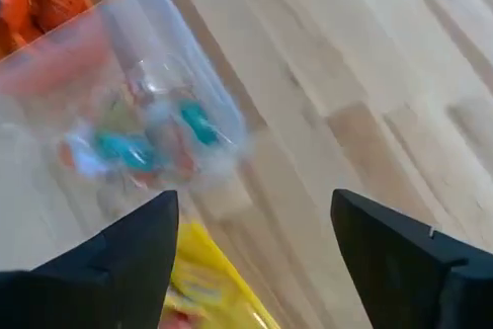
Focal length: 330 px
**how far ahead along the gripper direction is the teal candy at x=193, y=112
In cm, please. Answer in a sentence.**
Projected onto the approach axis, the distance from the fingertips to the teal candy at x=193, y=112 comes to 18.5 centimetres.

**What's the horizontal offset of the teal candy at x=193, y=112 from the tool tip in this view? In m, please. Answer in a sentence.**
The TCP must translate sideways to align with the teal candy at x=193, y=112, by 0.043 metres to the left.

